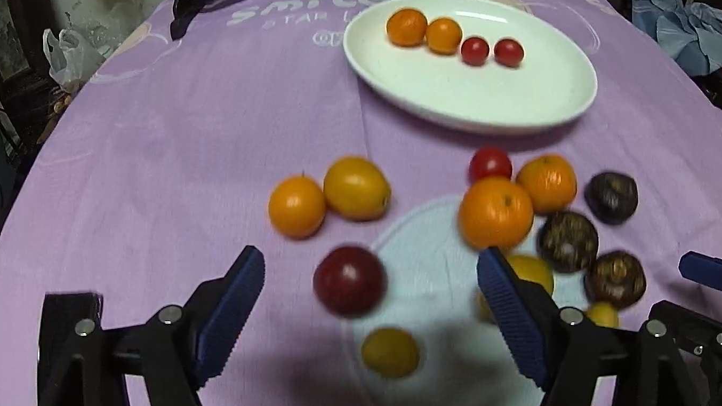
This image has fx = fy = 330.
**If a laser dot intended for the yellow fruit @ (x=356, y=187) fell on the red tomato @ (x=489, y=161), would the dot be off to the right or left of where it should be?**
right

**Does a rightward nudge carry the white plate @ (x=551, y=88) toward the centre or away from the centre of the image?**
away from the centre

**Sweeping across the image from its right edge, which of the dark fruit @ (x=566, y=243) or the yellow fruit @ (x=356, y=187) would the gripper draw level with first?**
the dark fruit

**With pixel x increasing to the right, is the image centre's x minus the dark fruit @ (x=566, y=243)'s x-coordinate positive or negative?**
negative

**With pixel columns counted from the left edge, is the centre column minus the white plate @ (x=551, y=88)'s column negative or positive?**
negative

